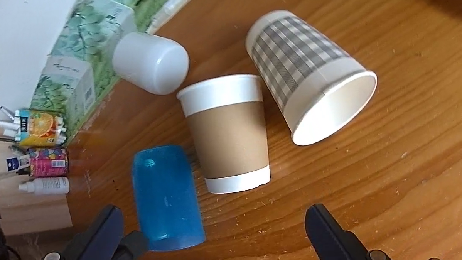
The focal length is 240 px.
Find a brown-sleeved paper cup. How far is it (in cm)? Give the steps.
Position in the image: (229, 133)
Edges: (217, 77), (232, 192)
Apparent span = sqrt((232 - 217)^2 + (192 - 77)^2) = 116 px
True span ≈ 8.2 cm
Distance = focal length * true span / apparent span = 240 * 8.2 / 116 = 17.0 cm
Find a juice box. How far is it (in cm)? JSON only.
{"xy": [37, 128], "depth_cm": 43.1}
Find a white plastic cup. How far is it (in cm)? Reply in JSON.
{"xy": [151, 62], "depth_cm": 23.1}
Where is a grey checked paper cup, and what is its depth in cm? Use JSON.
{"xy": [311, 83], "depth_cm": 12.2}
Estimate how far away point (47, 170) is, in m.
0.46
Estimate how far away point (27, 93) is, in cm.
41.1
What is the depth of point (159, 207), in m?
0.22
